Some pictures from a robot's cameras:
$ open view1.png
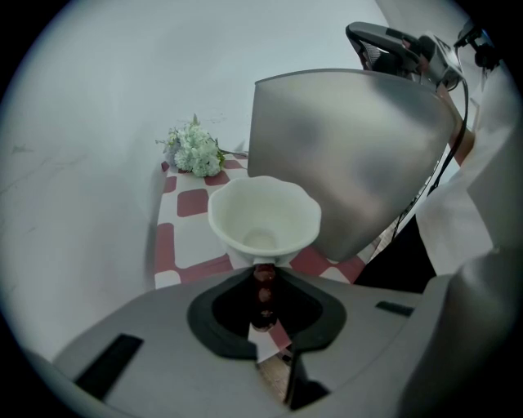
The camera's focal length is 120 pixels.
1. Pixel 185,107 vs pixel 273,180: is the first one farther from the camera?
Yes
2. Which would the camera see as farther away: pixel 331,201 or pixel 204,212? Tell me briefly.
For pixel 331,201 versus pixel 204,212, the deeper object is pixel 204,212.
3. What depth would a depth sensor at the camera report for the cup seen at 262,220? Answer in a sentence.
Measured from the camera, the cup seen at 262,220 is 13.7 centimetres away.
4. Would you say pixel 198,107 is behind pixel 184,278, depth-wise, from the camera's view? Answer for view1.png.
Yes
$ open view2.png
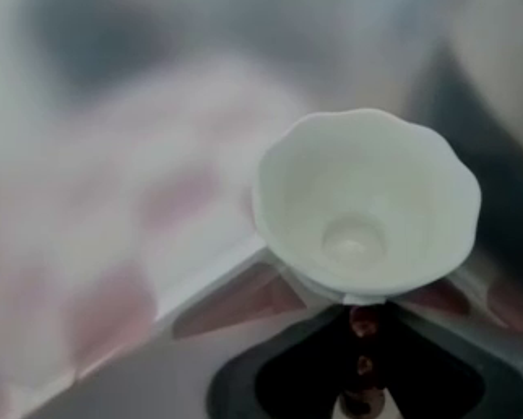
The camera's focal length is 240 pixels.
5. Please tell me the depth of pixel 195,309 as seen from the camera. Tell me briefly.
Pixel 195,309 sits 17.5 centimetres from the camera.
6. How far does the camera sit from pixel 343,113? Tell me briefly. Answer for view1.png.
Judging by eye, pixel 343,113 is 9.9 centimetres from the camera.
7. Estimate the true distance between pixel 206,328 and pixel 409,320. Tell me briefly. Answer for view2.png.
The estimated distance from pixel 409,320 to pixel 206,328 is 13.3 centimetres.
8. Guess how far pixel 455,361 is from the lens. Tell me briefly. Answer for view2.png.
The z-distance from the camera to pixel 455,361 is 4.9 centimetres.
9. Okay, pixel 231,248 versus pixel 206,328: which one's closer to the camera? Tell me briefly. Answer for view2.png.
Depth-wise, of pixel 231,248 and pixel 206,328, the nearer is pixel 206,328.
